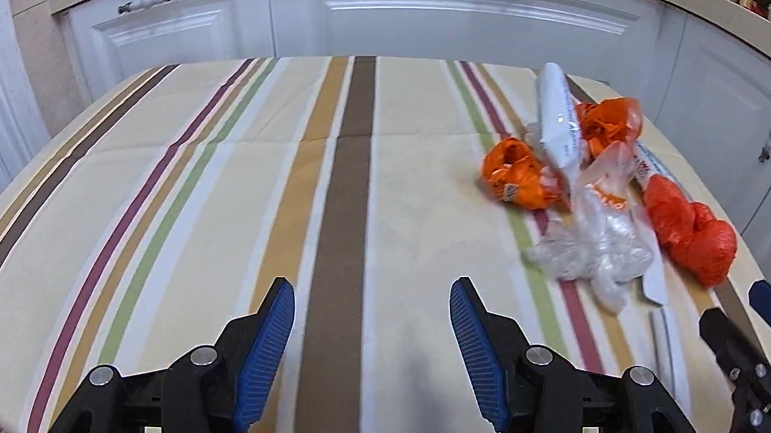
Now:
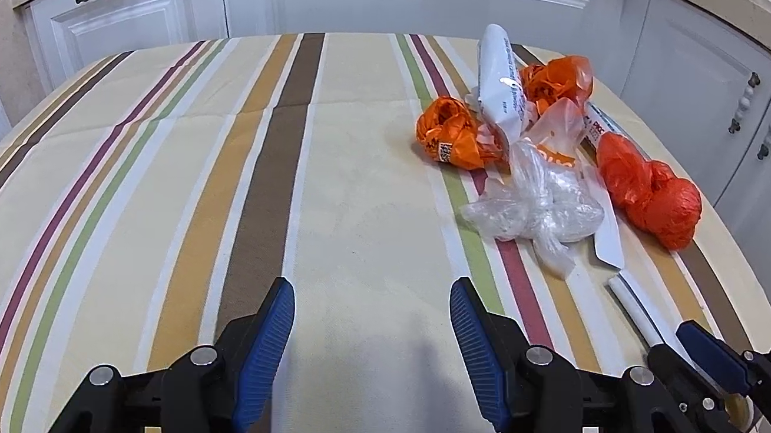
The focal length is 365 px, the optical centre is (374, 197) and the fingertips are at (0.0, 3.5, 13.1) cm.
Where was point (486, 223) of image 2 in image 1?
[549, 263]
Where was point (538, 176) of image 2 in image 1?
[599, 222]
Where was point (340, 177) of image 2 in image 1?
[408, 214]
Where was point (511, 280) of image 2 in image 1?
[571, 316]
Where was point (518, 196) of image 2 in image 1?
[579, 240]
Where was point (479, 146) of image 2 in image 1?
[542, 188]
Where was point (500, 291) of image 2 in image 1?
[561, 326]
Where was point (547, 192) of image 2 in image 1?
[606, 236]
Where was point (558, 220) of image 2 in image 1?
[614, 263]
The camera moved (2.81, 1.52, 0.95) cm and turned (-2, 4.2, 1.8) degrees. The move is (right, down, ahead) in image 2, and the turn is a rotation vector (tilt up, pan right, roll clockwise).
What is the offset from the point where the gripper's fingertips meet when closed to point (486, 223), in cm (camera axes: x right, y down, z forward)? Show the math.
In image 1: (549, 263)
Lens distortion: too large to triangulate
Estimated depth ≈ 19.5 cm
Right of the camera ≈ 6.2 cm
Down from the camera ≈ 1.4 cm
Offset = (right, down, depth) - fingertips = (6.2, 1.4, 19.5) - (0.0, 3.5, 13.1) = (6.2, -2.1, 6.4) cm
Between the fingers? no
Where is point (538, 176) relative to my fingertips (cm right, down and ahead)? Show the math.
In image 1: (599, 222)
Lens distortion: too large to triangulate
Estimated depth ≈ 18.1 cm
Right of the camera ≈ 8.8 cm
Down from the camera ≈ -1.1 cm
Offset = (right, down, depth) - fingertips = (8.8, -1.1, 18.1) - (0.0, 3.5, 13.1) = (8.8, -4.6, 5.0) cm
Between the fingers? no
